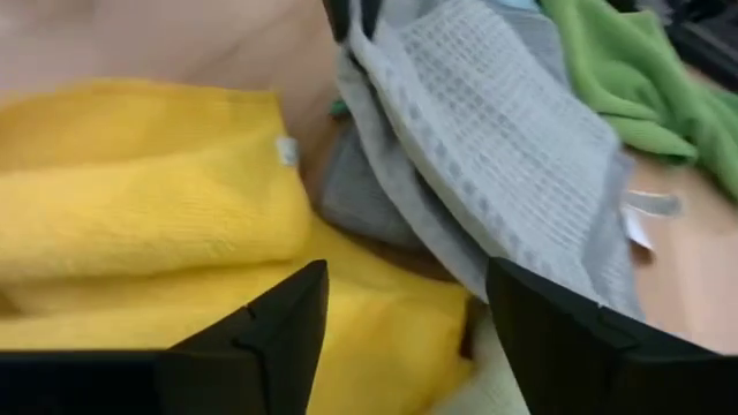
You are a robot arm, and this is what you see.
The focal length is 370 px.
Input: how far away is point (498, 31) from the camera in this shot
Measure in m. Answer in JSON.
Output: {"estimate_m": 0.245}
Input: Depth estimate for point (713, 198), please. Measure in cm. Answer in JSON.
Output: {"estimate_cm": 31.6}
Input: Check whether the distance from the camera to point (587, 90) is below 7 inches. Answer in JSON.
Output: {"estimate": false}
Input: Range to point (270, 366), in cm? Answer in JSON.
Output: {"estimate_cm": 6.2}
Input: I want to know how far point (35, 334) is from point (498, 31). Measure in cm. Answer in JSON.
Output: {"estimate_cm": 27.1}
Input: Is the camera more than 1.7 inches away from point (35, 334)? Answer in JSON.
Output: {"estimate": true}
